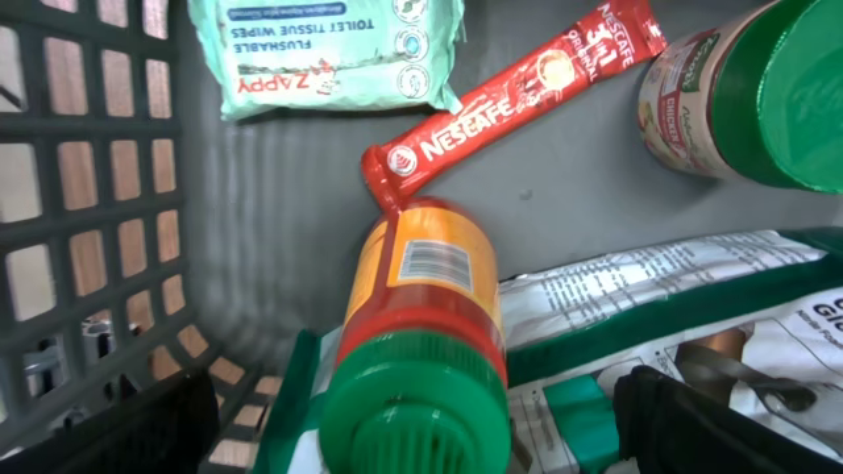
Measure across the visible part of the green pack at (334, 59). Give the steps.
Physical size ≈ 10.9 cm
Edge pixels: (206, 59), (453, 59)
Size in pixels = 453 − 206 = 247 px
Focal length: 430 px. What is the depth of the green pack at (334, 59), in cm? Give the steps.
Distance from the camera = focal length × physical size / size in pixels = 430 × 10.9 / 247 = 19.0 cm
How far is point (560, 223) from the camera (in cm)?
22.5
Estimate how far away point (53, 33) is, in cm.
14.2
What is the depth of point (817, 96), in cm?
12.7
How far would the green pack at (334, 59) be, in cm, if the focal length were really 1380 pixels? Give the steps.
Distance from the camera = focal length × physical size / size in pixels = 1380 × 10.9 / 247 = 60.9 cm
